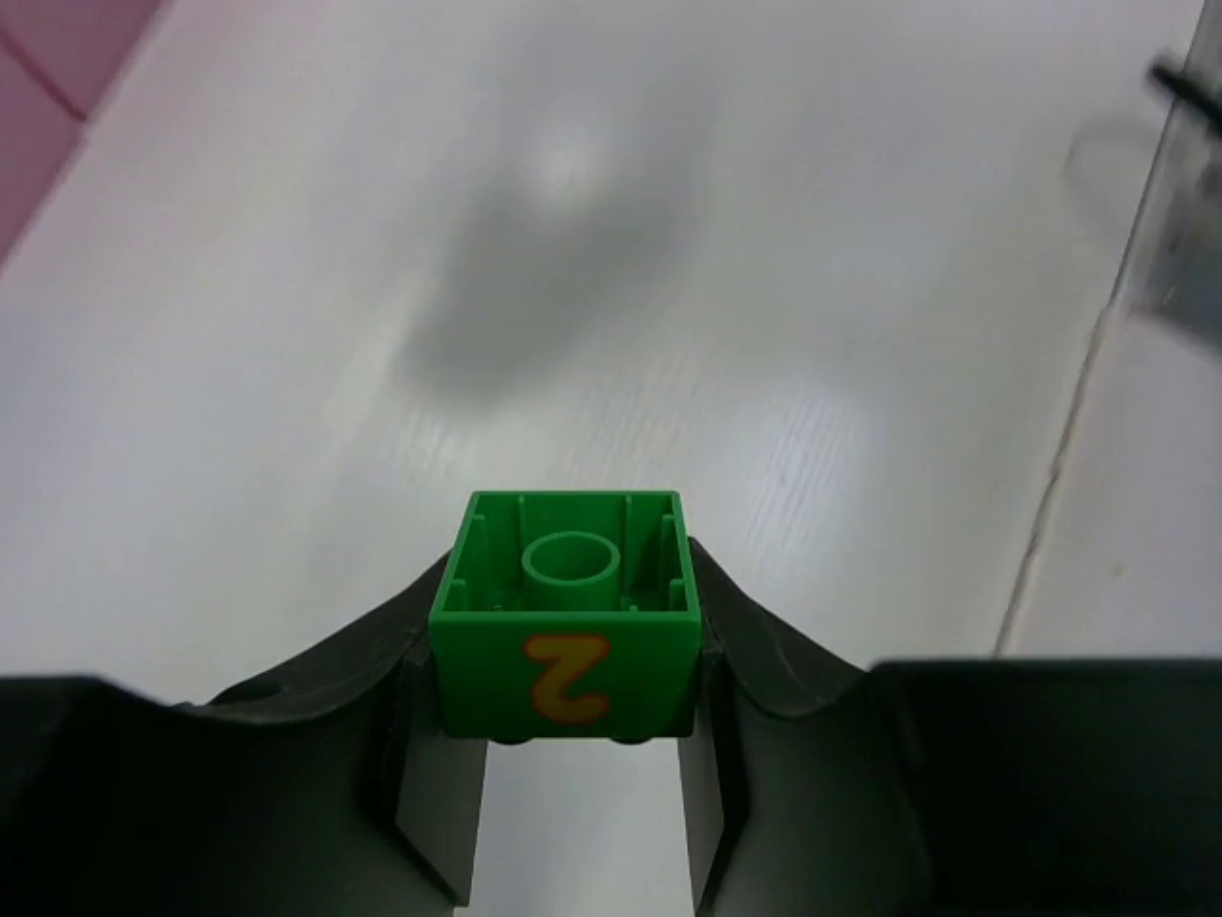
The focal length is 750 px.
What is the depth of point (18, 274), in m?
0.26
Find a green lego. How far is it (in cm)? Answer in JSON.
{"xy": [524, 673], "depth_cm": 9.1}
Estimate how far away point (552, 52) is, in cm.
31.3
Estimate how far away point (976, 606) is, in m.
0.33
